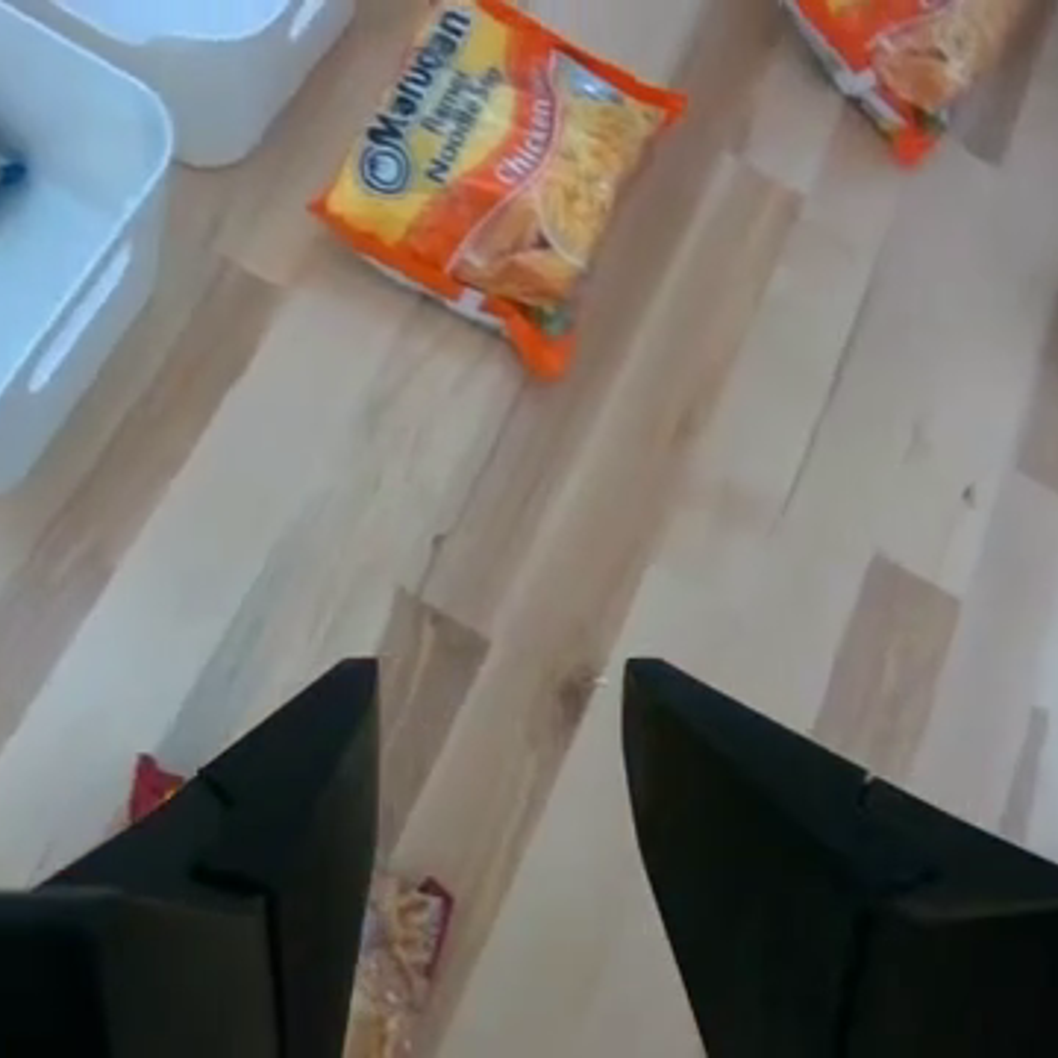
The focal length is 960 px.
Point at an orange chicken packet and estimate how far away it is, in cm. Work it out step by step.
Location: (495, 160)
Endpoints: (381, 111), (603, 232)
Apparent span = sqrt((603 - 381)^2 + (232 - 111)^2) = 253 px
Real span: about 9.8 cm
Distance = focal length * real span / apparent span = 960 * 9.8 / 253 = 37.2 cm
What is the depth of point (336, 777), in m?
0.077
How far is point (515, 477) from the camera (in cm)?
37.8
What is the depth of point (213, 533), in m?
0.347
